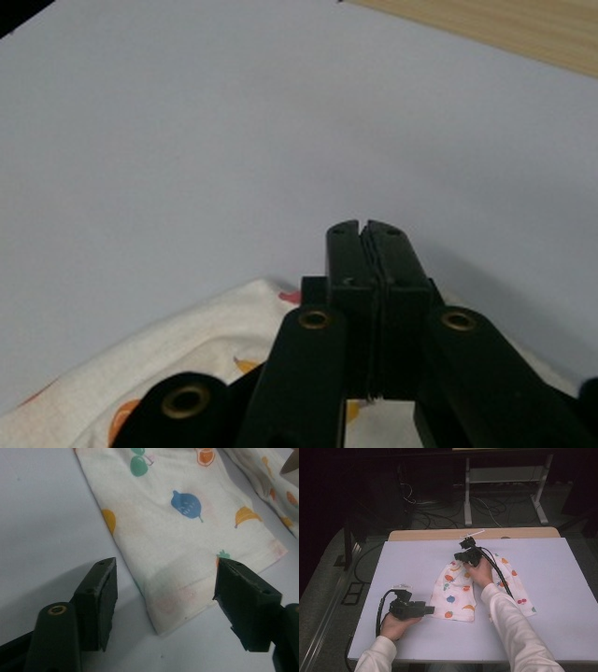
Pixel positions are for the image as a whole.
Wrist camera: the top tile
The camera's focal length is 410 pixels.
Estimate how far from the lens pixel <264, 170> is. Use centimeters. ~17.9 centimeters
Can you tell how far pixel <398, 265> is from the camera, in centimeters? ~8.2 centimeters
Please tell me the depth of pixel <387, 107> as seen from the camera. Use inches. ~7.1 inches
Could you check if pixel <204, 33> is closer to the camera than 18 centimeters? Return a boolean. false
